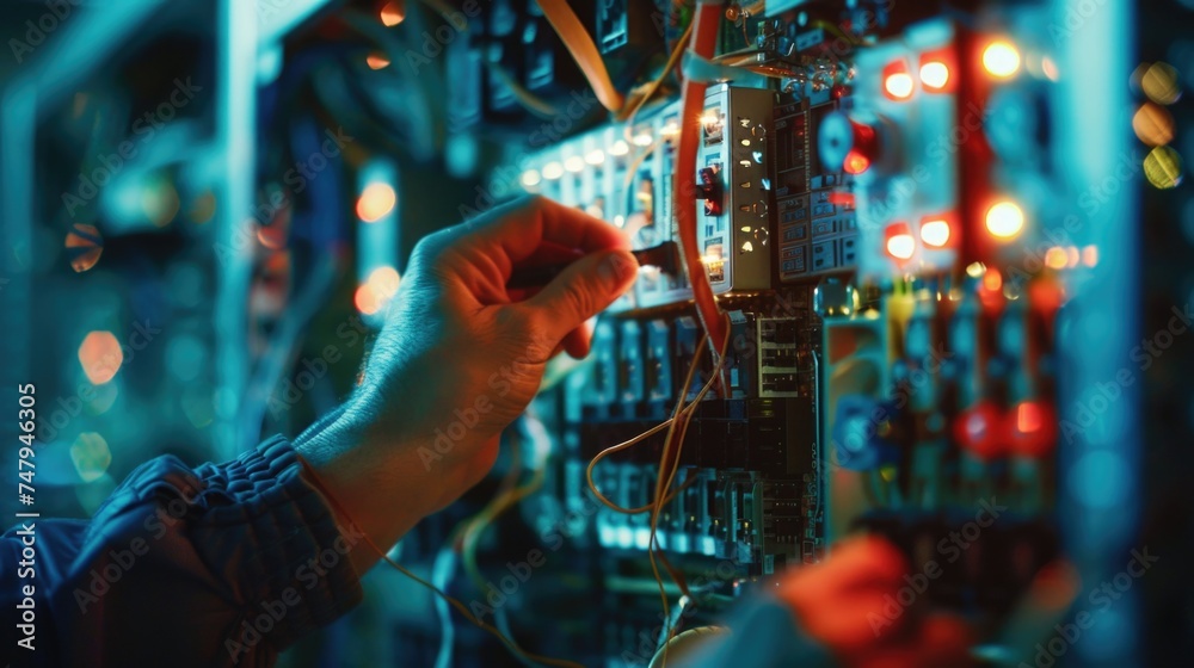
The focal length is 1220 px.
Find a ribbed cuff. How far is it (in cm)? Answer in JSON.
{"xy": [277, 542], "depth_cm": 55.3}
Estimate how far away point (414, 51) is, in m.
0.829
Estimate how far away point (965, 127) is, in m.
0.533
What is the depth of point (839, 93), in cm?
55.9
